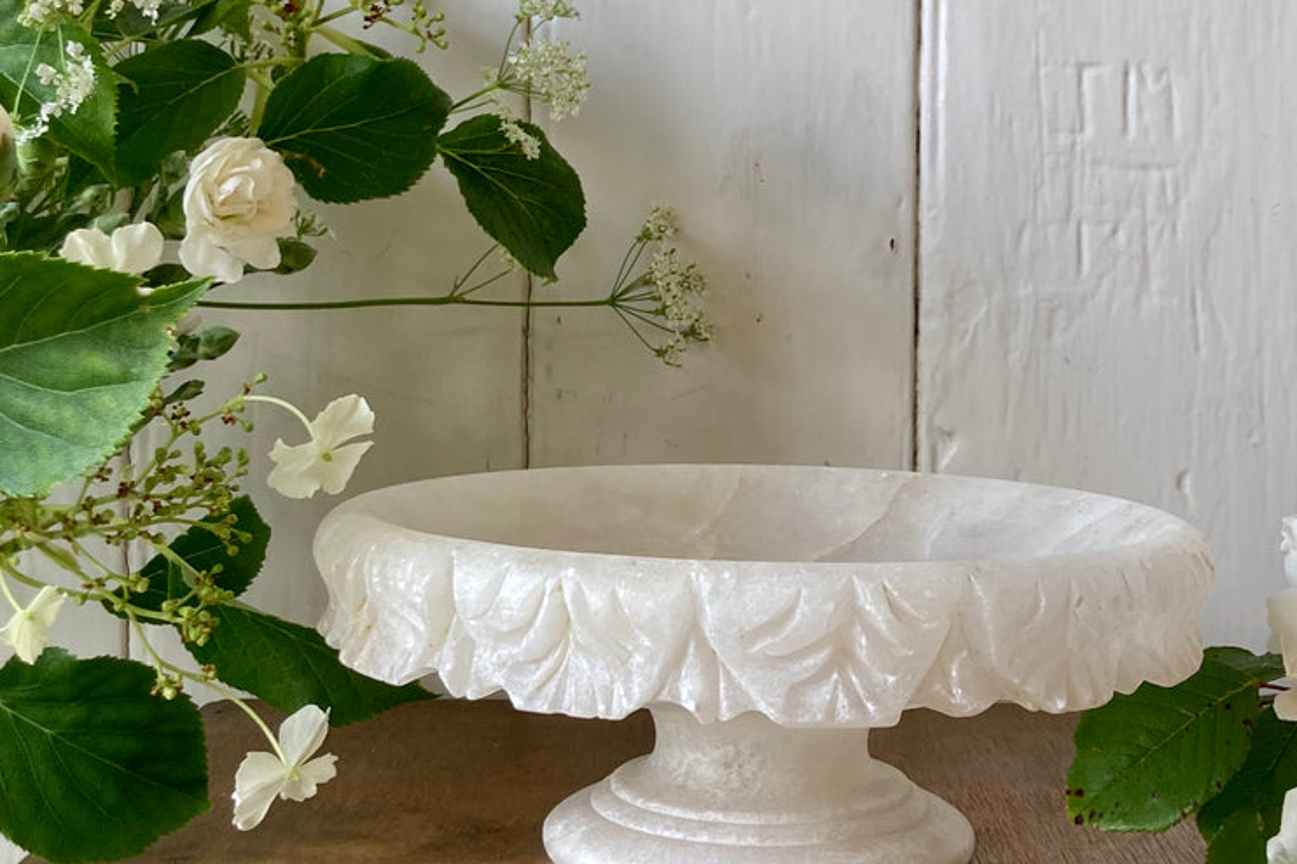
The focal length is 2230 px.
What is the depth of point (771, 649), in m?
0.531
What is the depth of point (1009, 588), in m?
0.540
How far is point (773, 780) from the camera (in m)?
0.613
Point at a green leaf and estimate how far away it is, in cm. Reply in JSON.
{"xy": [77, 754], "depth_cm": 60.5}
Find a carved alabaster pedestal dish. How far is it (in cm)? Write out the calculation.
Location: (759, 646)
Endpoints: (331, 639), (1196, 653)
Apparent span = sqrt((1196 - 331)^2 + (653 - 639)^2) = 865 px
Actual span ≈ 22.2 cm
Depth = focal length * actual span / apparent span = 2230 * 22.2 / 865 = 57.2 cm
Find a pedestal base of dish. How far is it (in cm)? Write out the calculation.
Location: (757, 819)
Endpoints: (549, 819), (971, 829)
Apparent span = sqrt((971 - 549)^2 + (829 - 819)^2) = 422 px
Actual span ≈ 11.6 cm
Depth = focal length * actual span / apparent span = 2230 * 11.6 / 422 = 61.3 cm
